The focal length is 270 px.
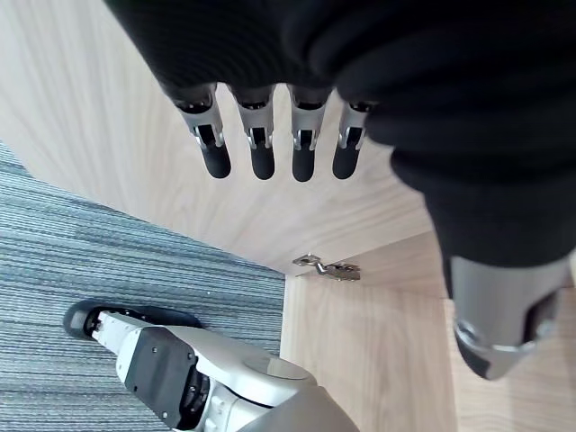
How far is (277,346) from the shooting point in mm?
517

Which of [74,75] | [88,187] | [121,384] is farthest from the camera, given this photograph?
[121,384]

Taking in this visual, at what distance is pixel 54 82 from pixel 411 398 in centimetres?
65.7

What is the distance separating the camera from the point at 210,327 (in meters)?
0.49

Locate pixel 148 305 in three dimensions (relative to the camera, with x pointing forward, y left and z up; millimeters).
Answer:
(460, 249, -136)

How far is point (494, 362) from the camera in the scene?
64mm

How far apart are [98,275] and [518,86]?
0.55m

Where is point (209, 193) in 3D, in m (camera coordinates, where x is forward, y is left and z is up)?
(0.291, 0.093, 0.034)

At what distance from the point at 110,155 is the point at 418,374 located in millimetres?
611

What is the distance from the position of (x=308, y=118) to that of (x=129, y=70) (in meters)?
0.12

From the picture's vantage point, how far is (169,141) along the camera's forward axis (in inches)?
8.89

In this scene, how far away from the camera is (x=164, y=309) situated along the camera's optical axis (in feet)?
1.52

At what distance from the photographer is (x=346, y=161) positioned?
14.7 cm

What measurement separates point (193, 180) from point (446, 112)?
266mm

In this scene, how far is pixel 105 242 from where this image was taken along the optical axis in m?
0.46

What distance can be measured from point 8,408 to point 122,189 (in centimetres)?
34.5

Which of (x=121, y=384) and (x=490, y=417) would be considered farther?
(x=490, y=417)

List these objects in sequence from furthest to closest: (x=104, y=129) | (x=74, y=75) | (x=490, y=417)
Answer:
1. (x=490, y=417)
2. (x=104, y=129)
3. (x=74, y=75)

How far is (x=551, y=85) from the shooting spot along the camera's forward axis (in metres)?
0.04

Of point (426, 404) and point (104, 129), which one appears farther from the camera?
point (426, 404)

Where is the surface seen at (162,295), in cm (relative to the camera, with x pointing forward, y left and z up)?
(47.4, 23.3, -12.3)

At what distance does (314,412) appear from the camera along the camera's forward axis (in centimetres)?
14.3

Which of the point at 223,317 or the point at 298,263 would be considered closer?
the point at 298,263
